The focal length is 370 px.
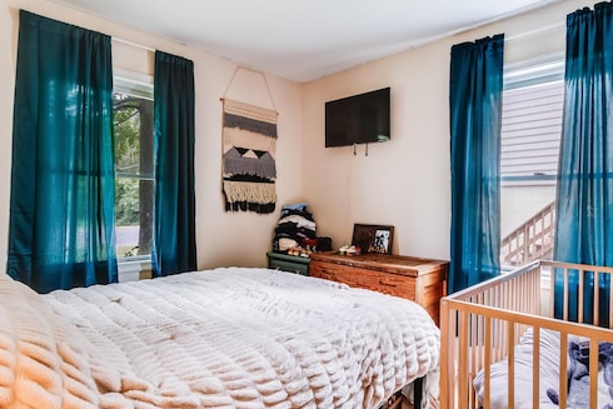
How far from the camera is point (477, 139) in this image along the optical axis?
261cm

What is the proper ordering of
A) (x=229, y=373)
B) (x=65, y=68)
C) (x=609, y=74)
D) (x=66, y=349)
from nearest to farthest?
(x=66, y=349) → (x=229, y=373) → (x=609, y=74) → (x=65, y=68)

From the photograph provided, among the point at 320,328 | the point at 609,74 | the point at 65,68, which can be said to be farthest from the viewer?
the point at 65,68

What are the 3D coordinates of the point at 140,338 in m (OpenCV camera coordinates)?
(-0.64, 0.52, 1.43)

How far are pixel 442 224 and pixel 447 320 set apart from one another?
1.65m

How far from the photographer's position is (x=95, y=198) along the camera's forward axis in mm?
2622

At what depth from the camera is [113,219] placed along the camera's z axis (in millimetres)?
2676

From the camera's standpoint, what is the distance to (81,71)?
2.62m

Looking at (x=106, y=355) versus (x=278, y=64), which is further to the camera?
(x=278, y=64)

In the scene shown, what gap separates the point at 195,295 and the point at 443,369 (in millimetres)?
1371

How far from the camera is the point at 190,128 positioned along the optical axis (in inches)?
123

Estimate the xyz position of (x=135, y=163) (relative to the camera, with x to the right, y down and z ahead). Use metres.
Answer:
(-1.33, -0.32, 2.96)

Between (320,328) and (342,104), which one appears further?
(342,104)

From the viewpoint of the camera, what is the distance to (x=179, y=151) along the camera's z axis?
304cm

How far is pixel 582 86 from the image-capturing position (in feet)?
7.03

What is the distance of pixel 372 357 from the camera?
1485mm

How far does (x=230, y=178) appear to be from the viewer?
347 centimetres

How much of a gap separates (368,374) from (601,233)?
1658 mm

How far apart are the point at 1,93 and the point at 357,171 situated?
2.63 meters

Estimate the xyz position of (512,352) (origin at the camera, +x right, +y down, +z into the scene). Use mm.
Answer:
(679, 487, 1146)

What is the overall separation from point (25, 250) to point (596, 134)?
353 cm

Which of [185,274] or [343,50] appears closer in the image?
[185,274]

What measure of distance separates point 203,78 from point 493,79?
7.70 feet
